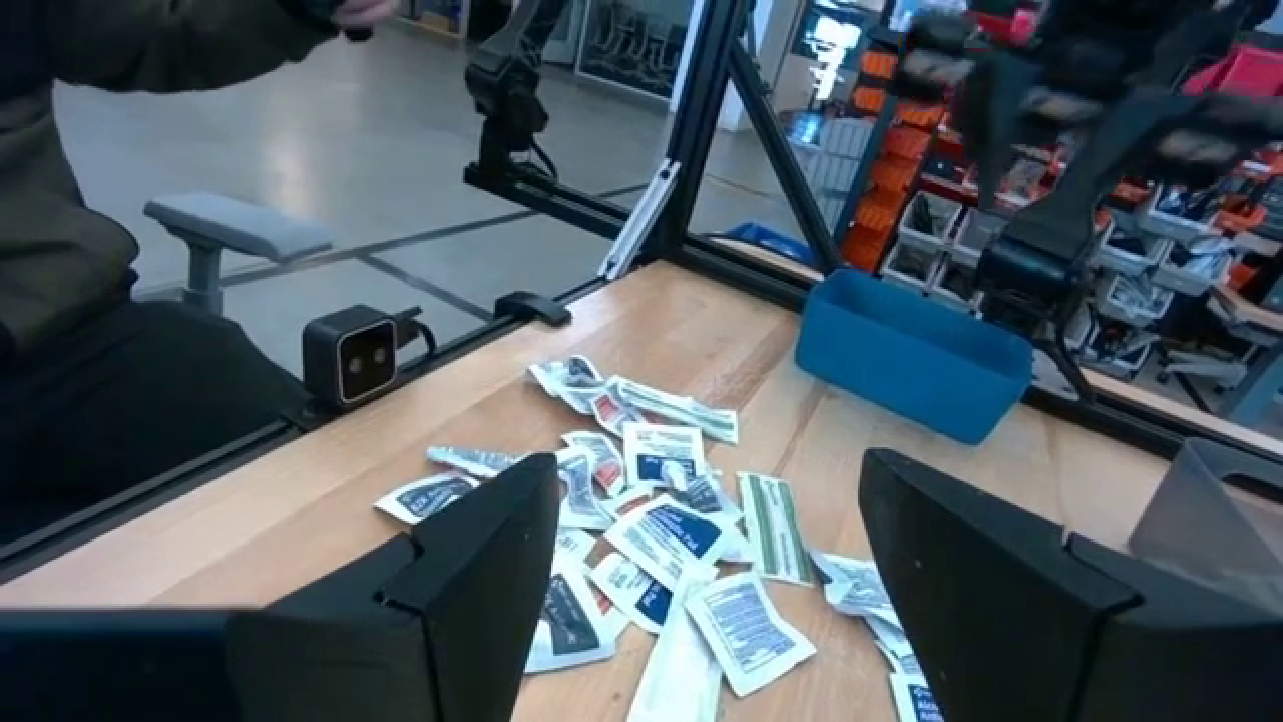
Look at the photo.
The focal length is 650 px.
Starting from the centre of the picture, which direction leads toward the blue bin at (893, 347), left or right?
a: right
b: left
=> a
Is the blue bin at (893, 347) lost if only the right half of the frame is kept?
a: no
b: yes
=> a
